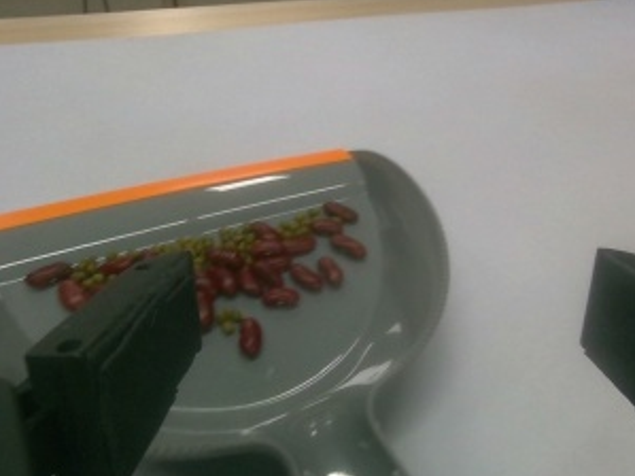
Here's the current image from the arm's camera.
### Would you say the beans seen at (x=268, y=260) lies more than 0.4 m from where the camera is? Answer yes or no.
No.

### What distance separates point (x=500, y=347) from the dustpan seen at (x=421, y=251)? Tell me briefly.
Roughly 0.051 m in a straight line.

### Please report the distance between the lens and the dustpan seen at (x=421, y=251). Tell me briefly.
The dustpan seen at (x=421, y=251) sits about 0.201 m away.

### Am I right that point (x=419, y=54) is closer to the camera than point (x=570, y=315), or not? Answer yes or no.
No.

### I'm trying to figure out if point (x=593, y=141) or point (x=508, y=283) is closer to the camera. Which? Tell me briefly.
Going with point (x=508, y=283).

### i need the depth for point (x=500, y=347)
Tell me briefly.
Roughly 0.184 m.

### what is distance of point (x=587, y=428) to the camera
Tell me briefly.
Looks like 0.162 m.

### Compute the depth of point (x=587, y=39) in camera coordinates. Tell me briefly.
Its depth is about 0.430 m.

